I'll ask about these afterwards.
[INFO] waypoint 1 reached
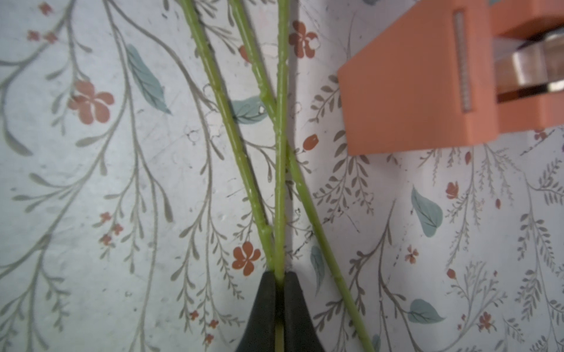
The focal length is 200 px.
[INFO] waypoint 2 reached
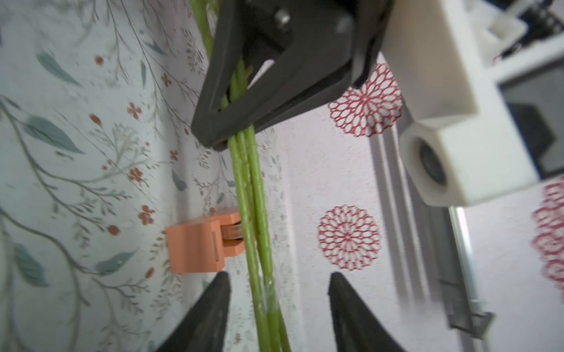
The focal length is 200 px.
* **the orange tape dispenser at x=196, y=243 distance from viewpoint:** 18.7 cm.
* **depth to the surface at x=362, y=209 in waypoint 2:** 56.2 cm.
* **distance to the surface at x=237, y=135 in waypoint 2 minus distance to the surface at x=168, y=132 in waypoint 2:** -11.3 cm.
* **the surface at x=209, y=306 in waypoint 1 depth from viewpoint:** 9.2 cm.
